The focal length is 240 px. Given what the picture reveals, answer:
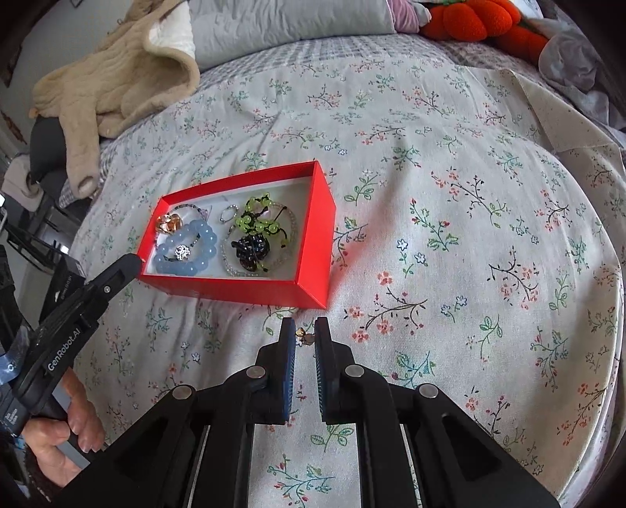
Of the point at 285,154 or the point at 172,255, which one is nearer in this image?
the point at 172,255

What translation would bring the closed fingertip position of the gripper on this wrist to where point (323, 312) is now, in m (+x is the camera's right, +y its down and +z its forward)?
(0.011, -0.002, 0.042)

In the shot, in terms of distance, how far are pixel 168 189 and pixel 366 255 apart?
30.4 cm

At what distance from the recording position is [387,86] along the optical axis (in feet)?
0.925

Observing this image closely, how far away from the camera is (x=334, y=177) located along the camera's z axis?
225 mm

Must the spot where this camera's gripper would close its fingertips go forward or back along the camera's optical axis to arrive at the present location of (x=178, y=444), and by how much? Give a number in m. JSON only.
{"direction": "back", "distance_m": 0.085}

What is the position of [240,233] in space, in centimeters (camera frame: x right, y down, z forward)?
(-5.1, -2.5, 18.4)

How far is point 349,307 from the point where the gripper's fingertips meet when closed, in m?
0.051

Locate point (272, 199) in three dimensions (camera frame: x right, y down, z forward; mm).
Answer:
(-27, -51, 182)

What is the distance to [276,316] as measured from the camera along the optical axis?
0.183 m

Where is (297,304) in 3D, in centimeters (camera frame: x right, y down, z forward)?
(-0.6, 2.9, 17.1)

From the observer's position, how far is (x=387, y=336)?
0.513ft

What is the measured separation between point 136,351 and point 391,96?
487 mm

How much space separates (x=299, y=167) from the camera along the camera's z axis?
0.544 ft

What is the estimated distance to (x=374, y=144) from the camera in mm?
231

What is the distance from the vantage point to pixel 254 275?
161 mm

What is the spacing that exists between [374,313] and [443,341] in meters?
0.055

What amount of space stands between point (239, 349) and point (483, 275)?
20.1 centimetres

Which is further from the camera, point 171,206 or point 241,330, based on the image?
point 171,206

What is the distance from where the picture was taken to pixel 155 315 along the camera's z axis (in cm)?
22.4

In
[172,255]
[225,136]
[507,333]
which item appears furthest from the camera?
[225,136]

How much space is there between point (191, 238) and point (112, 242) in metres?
0.238

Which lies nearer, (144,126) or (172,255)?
(172,255)

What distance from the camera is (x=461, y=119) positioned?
246 millimetres

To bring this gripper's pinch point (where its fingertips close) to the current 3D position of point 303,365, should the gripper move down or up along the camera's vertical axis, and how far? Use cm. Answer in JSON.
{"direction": "down", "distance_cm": 3.5}

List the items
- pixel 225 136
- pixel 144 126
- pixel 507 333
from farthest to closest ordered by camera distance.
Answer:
pixel 144 126 > pixel 225 136 > pixel 507 333

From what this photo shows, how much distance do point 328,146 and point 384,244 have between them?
0.459ft
